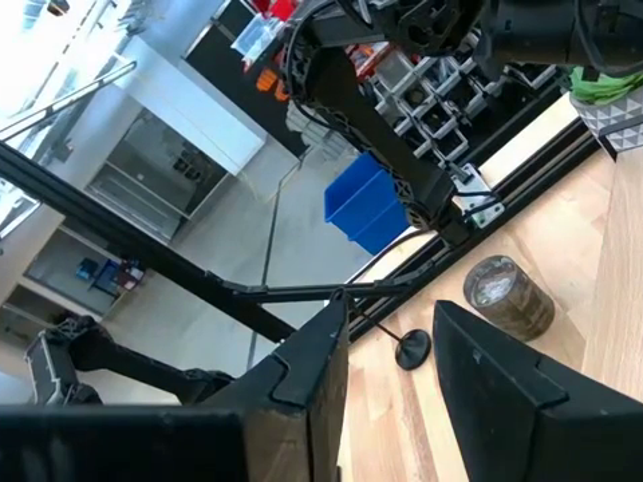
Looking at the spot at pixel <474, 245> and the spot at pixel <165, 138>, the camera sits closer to the spot at pixel <474, 245>.
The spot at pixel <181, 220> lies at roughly 5.9 metres from the camera.
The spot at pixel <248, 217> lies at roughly 5.6 metres from the camera.
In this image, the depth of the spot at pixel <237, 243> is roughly 5.3 metres.
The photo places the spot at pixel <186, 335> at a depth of 4.8 metres.
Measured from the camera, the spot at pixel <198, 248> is 6.0 metres away.
